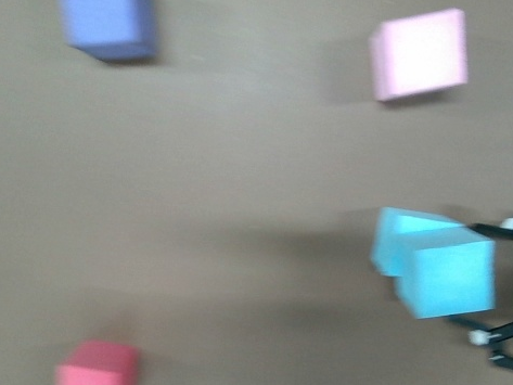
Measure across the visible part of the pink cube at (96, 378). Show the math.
Physical size ≈ 8.8 cm
Endpoints: (57, 374), (136, 383)
Size in pixels = √((136 − 57)² + (383 − 374)²) = 80 px
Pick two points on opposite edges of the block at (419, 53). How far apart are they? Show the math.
Physical size ≈ 6.2 cm
Endpoints: (412, 16), (427, 91)
Size in pixels = √((427 − 412)² + (91 − 16)²) = 76 px
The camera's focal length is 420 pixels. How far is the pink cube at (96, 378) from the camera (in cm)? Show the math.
Depth = focal length × physical size / size in pixels = 420 × 8.8 / 80 = 46.2 cm
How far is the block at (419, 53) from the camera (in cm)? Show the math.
Depth = focal length × physical size / size in pixels = 420 × 6.2 / 76 = 34.3 cm
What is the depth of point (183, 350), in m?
0.494
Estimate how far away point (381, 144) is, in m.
0.430
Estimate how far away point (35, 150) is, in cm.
44.4
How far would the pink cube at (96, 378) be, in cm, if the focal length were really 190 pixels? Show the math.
Depth = focal length × physical size / size in pixels = 190 × 8.8 / 80 = 20.9 cm
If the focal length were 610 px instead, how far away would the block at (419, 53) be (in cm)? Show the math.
Depth = focal length × physical size / size in pixels = 610 × 6.2 / 76 = 49.8 cm
